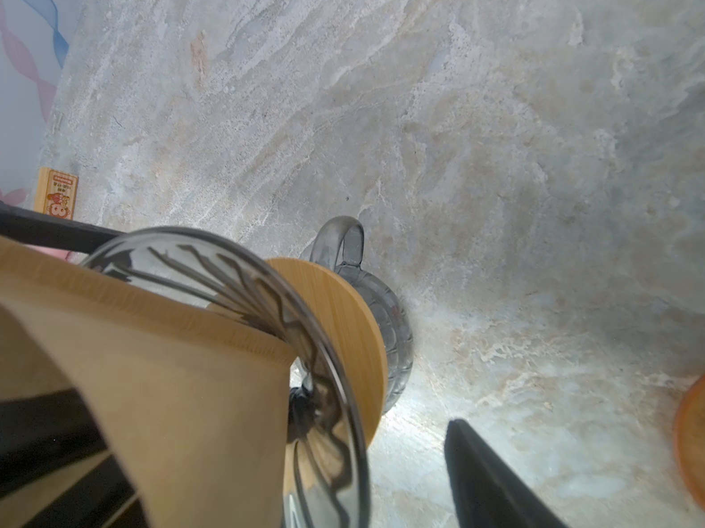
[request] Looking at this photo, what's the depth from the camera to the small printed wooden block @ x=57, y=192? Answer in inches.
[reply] 12.3
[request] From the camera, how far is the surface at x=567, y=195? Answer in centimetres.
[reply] 20.8
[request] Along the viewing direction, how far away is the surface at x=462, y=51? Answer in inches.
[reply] 9.1
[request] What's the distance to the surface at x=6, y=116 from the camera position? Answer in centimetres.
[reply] 36.4
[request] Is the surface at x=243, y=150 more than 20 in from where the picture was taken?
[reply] no
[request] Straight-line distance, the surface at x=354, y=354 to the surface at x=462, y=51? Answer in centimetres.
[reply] 22.7
